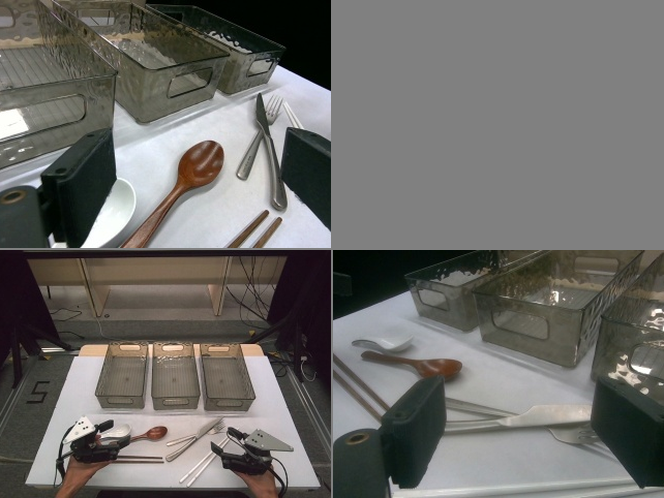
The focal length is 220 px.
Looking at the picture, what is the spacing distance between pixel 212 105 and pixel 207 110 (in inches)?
0.78

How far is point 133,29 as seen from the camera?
0.49 m

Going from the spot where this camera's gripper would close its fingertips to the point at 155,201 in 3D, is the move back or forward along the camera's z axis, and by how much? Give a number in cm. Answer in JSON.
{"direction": "forward", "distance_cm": 9.2}

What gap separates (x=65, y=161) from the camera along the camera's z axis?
7.2 cm

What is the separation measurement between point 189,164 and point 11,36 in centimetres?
35.4

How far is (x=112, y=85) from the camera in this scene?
221mm

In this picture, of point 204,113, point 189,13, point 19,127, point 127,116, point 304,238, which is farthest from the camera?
point 189,13

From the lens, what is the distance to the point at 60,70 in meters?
0.34

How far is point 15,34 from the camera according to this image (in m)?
0.37

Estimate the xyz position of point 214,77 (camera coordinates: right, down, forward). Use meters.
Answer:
(0.073, -0.070, 0.328)

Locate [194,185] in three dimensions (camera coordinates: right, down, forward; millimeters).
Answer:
(28, 59, 212)

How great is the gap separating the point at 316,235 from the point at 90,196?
22.7 centimetres

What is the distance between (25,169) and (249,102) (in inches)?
13.09

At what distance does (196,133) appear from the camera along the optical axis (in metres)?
0.29

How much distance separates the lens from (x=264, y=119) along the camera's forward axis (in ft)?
1.08

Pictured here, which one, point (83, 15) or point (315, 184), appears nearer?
point (315, 184)

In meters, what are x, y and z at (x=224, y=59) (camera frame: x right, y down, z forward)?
(0.085, -0.093, 0.315)

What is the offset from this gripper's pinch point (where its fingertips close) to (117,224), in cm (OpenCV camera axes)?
(-5.4, 6.9, 5.8)

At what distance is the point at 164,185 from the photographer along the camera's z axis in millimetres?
218

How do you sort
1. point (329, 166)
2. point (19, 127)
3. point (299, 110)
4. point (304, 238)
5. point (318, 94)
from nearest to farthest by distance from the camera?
point (329, 166), point (304, 238), point (19, 127), point (299, 110), point (318, 94)

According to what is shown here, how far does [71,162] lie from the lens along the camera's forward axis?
0.233ft

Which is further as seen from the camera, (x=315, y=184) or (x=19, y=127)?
(x=19, y=127)

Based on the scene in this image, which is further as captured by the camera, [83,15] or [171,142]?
[83,15]

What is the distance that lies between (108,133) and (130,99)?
0.615ft

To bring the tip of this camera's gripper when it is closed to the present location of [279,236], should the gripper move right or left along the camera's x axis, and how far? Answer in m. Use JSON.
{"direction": "right", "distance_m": 0.086}

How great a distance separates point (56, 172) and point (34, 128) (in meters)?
0.21

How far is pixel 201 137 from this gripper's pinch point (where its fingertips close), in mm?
175
